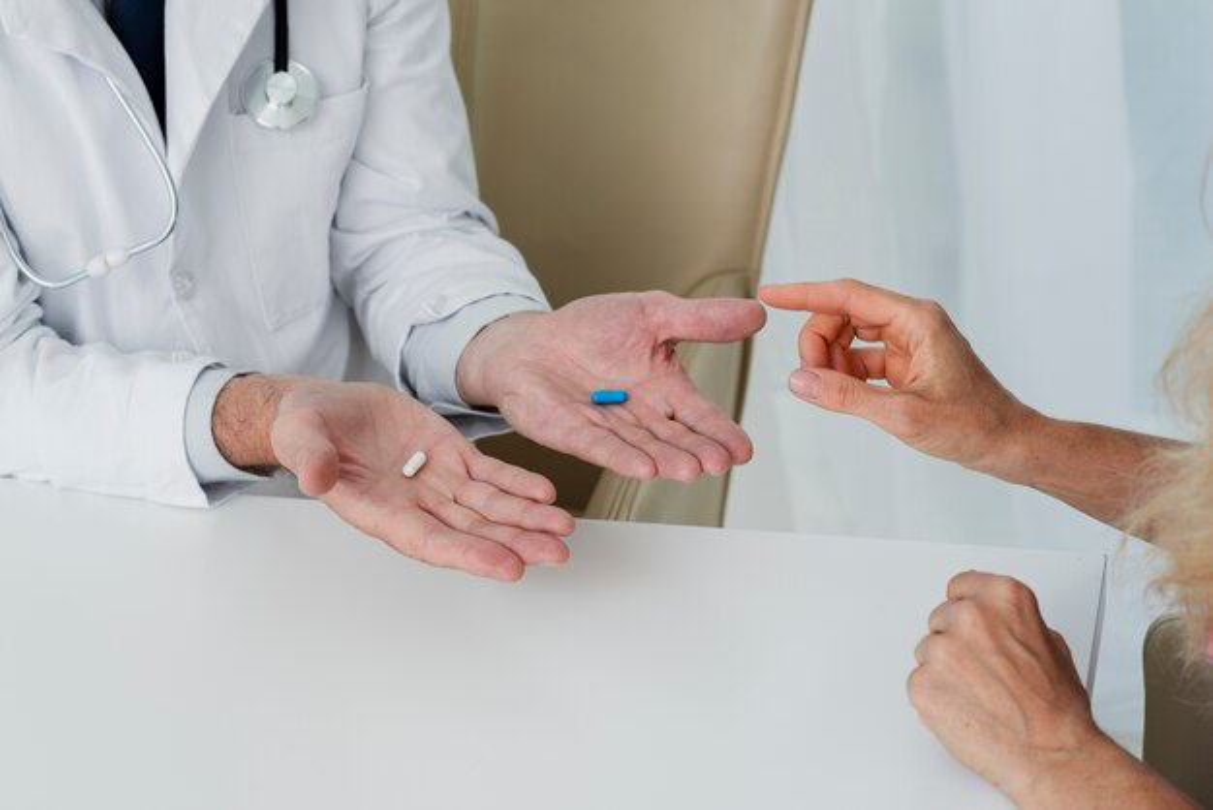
Prompt: Could you tell me the width of the stethoscope chest piece @ 279,95?
Response: roughly 0.04 meters

Prompt: From where this photo was taken, how far away is the stethoscope chest piece @ 279,95?
Response: The depth is 1.70 meters.

